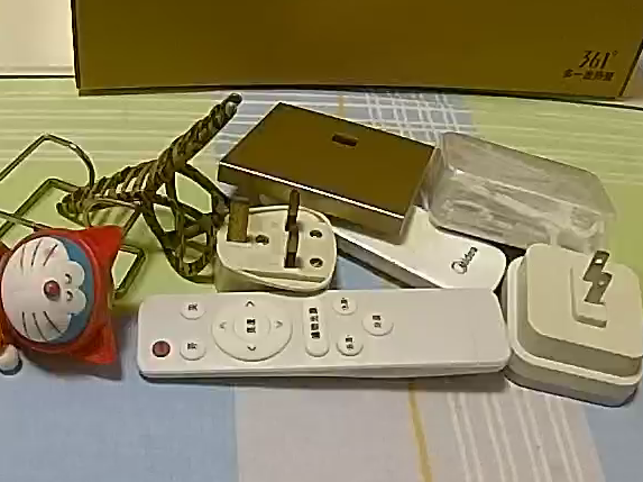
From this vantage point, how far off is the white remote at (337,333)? ~32.5 centimetres
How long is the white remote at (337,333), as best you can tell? ~14.7 centimetres
